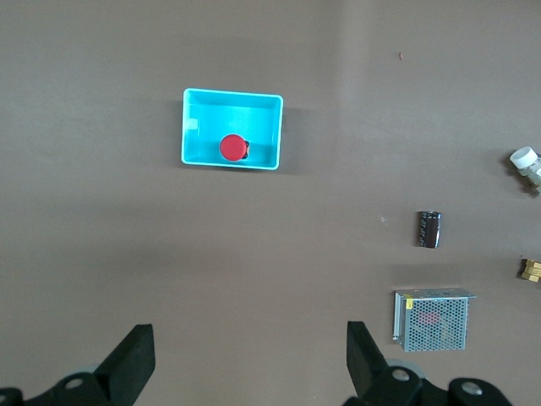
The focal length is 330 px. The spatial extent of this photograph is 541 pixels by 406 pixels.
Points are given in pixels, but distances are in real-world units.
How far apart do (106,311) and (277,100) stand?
1.551 ft

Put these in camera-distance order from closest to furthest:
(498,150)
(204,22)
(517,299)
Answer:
(204,22) < (498,150) < (517,299)

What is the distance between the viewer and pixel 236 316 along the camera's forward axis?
593 millimetres

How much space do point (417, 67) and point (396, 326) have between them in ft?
1.495

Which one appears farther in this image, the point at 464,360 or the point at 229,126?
the point at 464,360

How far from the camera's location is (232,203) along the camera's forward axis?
56.6 cm

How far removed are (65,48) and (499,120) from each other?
2.407 ft

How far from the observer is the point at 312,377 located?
61.5 cm

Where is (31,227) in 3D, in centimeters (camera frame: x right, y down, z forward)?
(-41.5, 3.5, 55.8)

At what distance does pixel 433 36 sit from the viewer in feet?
1.765

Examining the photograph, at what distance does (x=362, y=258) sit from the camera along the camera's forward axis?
0.587 meters

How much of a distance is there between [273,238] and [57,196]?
376 mm

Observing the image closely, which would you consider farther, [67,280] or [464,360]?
[464,360]

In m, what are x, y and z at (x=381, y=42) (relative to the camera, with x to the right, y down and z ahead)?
(0.179, -0.270, 0.537)

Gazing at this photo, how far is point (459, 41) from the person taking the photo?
540mm

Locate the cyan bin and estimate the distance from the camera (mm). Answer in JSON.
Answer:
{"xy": [203, 128], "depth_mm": 546}

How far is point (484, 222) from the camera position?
585 millimetres

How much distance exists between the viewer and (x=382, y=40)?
21.11 inches
